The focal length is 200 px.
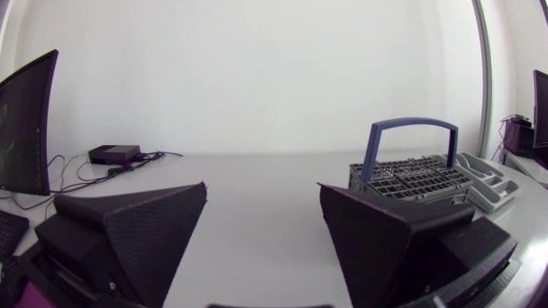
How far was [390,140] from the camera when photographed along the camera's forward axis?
841 millimetres

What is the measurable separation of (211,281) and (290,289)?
0.366 feet

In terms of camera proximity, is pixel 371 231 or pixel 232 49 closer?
pixel 371 231

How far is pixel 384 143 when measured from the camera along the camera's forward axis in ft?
2.768

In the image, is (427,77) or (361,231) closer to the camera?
(361,231)

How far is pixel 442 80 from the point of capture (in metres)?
0.763

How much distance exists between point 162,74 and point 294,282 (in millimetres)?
831

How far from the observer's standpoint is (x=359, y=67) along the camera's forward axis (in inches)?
28.97

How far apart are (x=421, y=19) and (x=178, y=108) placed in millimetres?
1249

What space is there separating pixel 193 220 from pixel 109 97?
996 millimetres

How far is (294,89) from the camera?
0.753m

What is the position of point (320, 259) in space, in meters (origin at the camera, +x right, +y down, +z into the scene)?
(0.074, 0.171, 0.291)

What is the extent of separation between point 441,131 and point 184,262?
1.246 metres

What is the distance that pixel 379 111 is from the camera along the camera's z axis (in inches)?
31.39

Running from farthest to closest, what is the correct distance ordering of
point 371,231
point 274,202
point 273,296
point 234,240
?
point 274,202
point 234,240
point 273,296
point 371,231

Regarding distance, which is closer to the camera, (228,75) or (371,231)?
(371,231)

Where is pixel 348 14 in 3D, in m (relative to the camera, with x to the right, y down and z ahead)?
(0.316, -0.569, 0.663)

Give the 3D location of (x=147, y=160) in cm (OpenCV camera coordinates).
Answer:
(-49.6, 3.6, 69.4)

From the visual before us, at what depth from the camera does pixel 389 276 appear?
4.5 centimetres

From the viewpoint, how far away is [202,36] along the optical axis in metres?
0.667

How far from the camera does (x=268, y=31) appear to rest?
0.677m

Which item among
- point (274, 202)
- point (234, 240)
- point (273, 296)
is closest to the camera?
point (273, 296)

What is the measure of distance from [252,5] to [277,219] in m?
0.750
